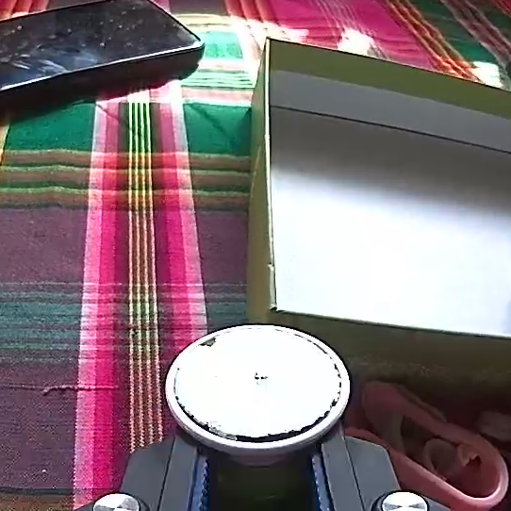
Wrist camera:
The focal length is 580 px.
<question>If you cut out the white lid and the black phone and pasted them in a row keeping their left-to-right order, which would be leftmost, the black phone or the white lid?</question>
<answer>The black phone.</answer>
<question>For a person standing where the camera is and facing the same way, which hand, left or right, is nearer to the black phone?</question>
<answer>Left.</answer>
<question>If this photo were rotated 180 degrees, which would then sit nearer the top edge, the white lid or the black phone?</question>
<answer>The white lid.</answer>
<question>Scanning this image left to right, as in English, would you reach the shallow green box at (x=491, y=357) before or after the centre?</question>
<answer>After.</answer>
